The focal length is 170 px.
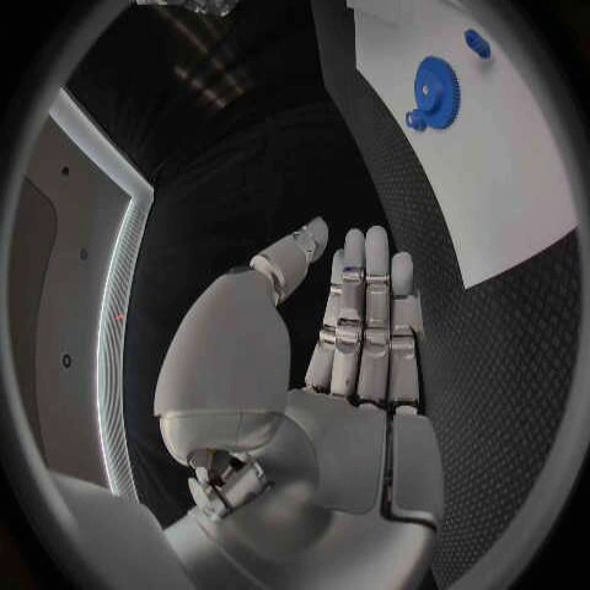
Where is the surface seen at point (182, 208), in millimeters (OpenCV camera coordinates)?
(-913, -558, 1079)

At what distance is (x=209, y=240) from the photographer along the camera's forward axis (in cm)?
92.6

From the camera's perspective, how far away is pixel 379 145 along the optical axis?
26.0 centimetres

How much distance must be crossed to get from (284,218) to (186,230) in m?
0.763

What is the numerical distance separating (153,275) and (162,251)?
7.21 inches

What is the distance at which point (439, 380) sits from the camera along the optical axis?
0.675 feet

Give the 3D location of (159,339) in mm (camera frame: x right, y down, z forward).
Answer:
(-974, 244, 930)

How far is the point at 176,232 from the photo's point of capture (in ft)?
3.436

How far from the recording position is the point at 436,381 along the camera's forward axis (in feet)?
0.697

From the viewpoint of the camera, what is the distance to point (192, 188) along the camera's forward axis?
1.086 meters

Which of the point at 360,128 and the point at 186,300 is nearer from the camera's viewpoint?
the point at 360,128

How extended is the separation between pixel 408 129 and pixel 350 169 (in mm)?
711

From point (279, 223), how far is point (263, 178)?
0.295 meters

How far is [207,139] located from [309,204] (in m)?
1.105

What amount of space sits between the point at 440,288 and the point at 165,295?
1.382m

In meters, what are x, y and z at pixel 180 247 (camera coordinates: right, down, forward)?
(-0.835, -0.276, 1.002)

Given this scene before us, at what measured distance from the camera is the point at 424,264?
0.713ft

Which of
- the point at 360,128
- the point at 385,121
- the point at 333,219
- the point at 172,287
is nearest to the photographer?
the point at 385,121

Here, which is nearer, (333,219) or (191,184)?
(333,219)

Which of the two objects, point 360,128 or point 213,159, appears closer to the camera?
point 360,128

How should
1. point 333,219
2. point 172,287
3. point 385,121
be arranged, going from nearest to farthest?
point 385,121 < point 333,219 < point 172,287

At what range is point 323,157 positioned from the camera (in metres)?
0.811

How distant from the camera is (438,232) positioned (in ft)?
0.556
